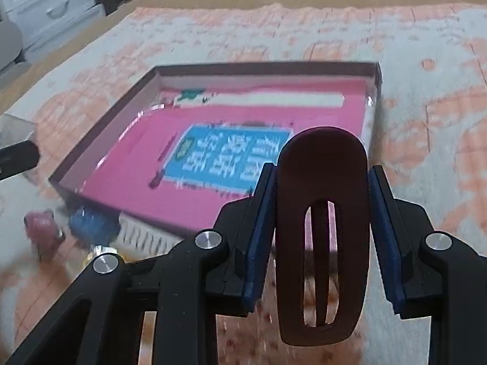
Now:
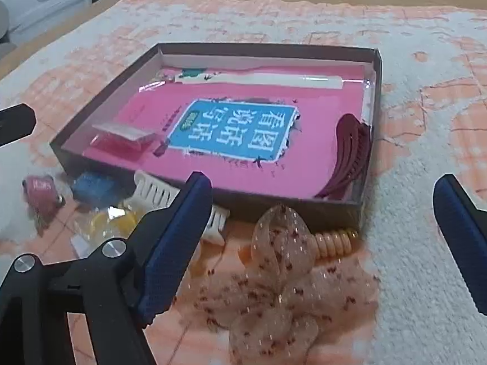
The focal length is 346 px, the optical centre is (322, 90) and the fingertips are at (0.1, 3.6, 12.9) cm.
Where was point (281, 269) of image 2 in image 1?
[259, 319]
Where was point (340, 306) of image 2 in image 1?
[317, 359]
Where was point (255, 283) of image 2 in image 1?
[234, 332]
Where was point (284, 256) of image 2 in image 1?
[262, 305]
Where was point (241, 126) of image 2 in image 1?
[235, 154]
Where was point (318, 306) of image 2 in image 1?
[293, 360]
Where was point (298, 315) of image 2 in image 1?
out of view
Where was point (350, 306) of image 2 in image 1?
[328, 359]
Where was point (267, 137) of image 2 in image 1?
[260, 166]
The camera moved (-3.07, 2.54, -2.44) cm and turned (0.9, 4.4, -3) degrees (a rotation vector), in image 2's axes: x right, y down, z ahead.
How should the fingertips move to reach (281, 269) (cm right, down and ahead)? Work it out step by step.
In image 1: (259, 319)
Lens distortion: too large to triangulate
Estimated depth ≈ 17.9 cm
Right of the camera ≈ -2.4 cm
Down from the camera ≈ 10.3 cm
From the fingertips = (right, down, depth) − fingertips = (-2.4, 10.3, 17.9) − (0.1, 3.6, 12.9) = (-2.5, 6.7, 5.0) cm
If I closed now, would that point be between the fingertips? no
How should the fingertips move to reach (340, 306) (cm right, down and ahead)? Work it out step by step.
In image 1: (317, 359)
Lens distortion: too large to triangulate
Estimated depth ≈ 16.2 cm
Right of the camera ≈ 1.0 cm
Down from the camera ≈ 11.8 cm
From the fingertips = (right, down, depth) − fingertips = (1.0, 11.8, 16.2) − (0.1, 3.6, 12.9) = (0.9, 8.2, 3.3) cm
If I closed now, would that point be between the fingertips? no
